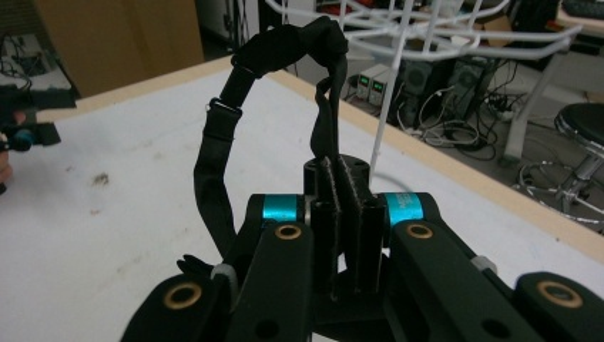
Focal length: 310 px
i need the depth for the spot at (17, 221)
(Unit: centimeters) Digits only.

33.1

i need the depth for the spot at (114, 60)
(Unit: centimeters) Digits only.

165.7

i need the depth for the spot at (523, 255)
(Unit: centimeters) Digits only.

32.3

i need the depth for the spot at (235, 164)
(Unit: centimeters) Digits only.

41.2

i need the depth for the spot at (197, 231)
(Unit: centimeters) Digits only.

32.9

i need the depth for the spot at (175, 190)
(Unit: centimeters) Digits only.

37.3

